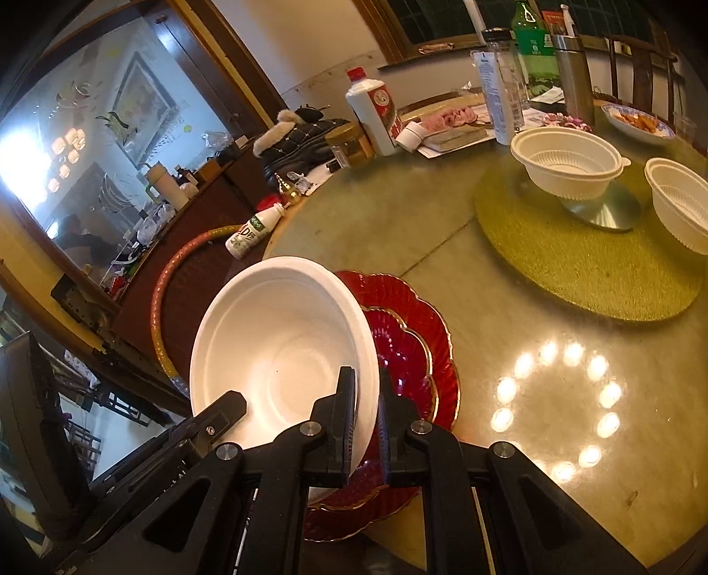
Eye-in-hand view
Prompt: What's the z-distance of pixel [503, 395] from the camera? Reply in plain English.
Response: The range from the camera to pixel [503, 395] is 18.7 cm.

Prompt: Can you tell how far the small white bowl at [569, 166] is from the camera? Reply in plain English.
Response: The camera is separated from the small white bowl at [569, 166] by 25.2 cm.

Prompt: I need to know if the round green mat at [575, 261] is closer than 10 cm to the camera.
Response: No.

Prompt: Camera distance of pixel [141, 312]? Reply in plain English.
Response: The camera sees pixel [141, 312] at a depth of 83.3 cm.

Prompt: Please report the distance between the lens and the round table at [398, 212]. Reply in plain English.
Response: The camera is separated from the round table at [398, 212] by 37.4 cm.

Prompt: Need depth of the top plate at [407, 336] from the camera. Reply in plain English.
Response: The top plate at [407, 336] lies at roughly 18.1 cm from the camera.

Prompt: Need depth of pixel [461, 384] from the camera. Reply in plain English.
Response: In this image, the depth of pixel [461, 384] is roughly 20.8 cm.

